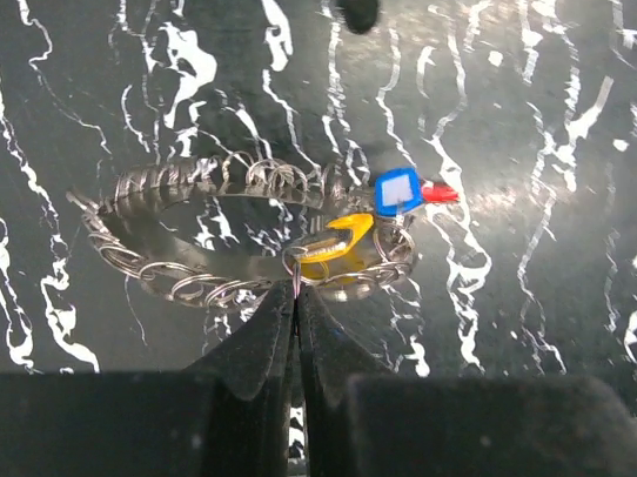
Q: Compute the depth of the spot at (38, 186) in camera coordinates.
[A] 133 mm [B] 90 mm [C] 196 mm [D] 289 mm
A: [D] 289 mm
Q: Which sits closer to the camera, the spot at (564, 15) or the spot at (78, 216), in this frame?
[A] the spot at (564, 15) [B] the spot at (78, 216)
A: [A] the spot at (564, 15)
Q: From the camera, how far is the spot at (304, 12)?
[A] 163 mm [B] 255 mm
A: [B] 255 mm
Q: Compare the spot at (328, 328) with the spot at (482, 344): which one is closer to the camera?
[A] the spot at (482, 344) [B] the spot at (328, 328)
A: [B] the spot at (328, 328)
Q: How far into the scene is the spot at (537, 146), counting from the camera?
[A] 273 mm [B] 148 mm
A: [A] 273 mm
